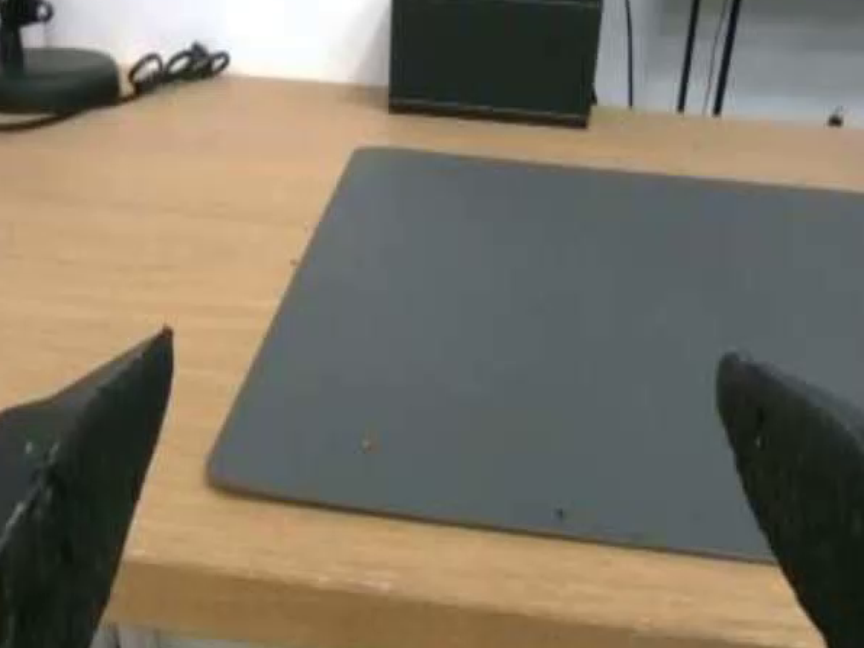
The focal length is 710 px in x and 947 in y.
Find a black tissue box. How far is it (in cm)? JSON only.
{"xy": [495, 48], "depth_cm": 67.0}
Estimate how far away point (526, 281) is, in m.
0.383
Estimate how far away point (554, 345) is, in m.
0.333
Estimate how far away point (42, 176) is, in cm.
49.7
